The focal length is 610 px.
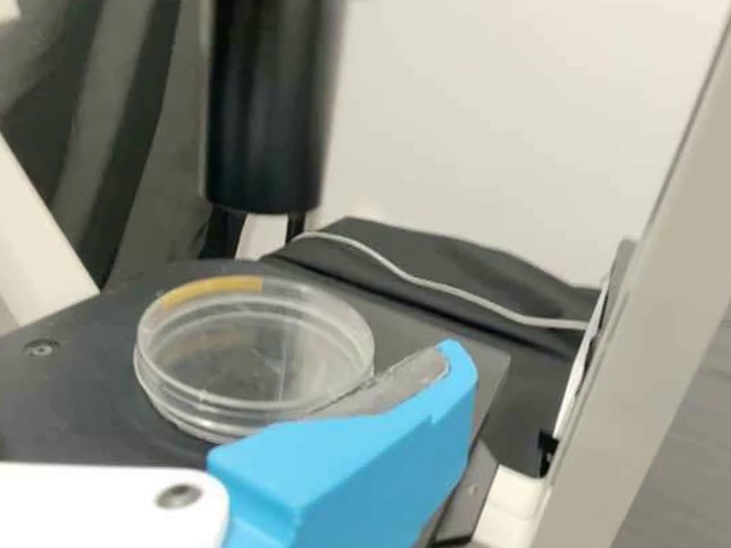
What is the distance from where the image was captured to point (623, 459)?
0.15 meters

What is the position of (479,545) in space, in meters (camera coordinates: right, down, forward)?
(0.032, 0.076, 0.170)

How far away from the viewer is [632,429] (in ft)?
0.48

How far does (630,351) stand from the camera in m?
0.14

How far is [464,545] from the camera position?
6.73 inches

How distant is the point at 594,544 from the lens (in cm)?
16.1

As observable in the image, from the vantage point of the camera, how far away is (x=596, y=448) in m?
0.15

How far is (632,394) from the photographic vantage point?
5.73 inches

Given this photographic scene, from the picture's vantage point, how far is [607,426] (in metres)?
0.15

